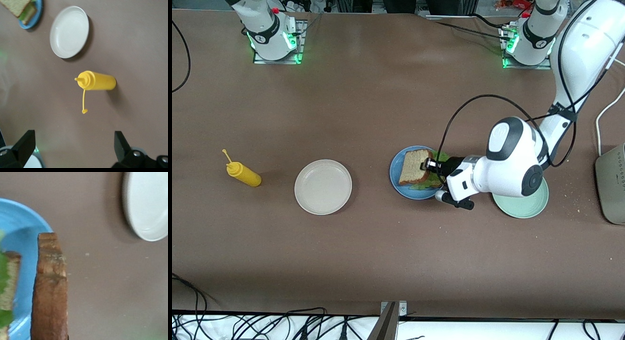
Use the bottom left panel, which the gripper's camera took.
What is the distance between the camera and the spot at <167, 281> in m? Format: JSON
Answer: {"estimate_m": 0.649}
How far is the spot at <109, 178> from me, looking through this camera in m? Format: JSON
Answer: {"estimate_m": 0.395}
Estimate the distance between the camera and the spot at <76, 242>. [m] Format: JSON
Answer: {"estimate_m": 0.387}
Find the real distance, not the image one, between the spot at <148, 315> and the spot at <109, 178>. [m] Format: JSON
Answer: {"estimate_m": 0.372}
